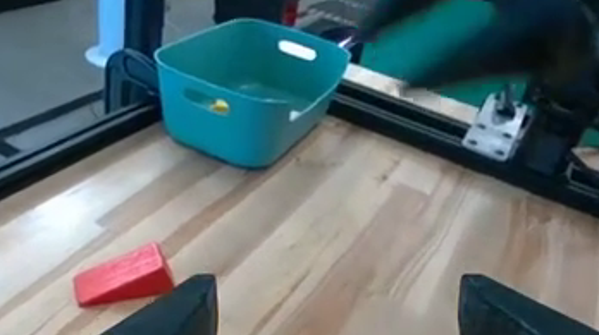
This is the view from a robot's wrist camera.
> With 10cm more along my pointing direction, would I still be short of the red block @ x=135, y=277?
Yep
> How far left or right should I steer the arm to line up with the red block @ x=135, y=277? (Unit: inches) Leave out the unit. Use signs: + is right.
-4.5
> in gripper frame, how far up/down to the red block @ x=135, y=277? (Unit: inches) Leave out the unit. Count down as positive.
4.5
